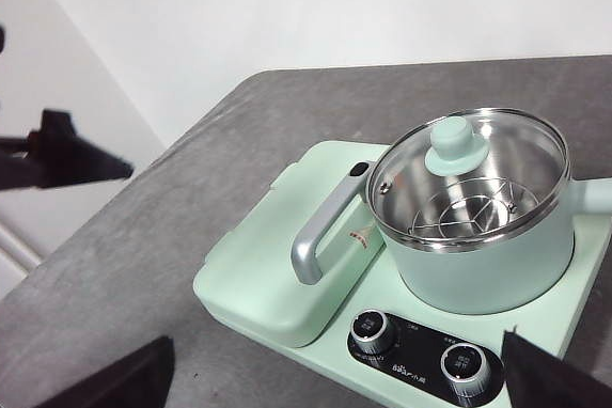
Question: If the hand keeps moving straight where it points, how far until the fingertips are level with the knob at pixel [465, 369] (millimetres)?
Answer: 183 millimetres

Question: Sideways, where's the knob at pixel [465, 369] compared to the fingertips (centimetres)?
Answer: right: 9.1 centimetres

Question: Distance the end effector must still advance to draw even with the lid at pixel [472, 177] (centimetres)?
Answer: 25.8 centimetres

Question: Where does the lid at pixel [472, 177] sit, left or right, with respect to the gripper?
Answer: right

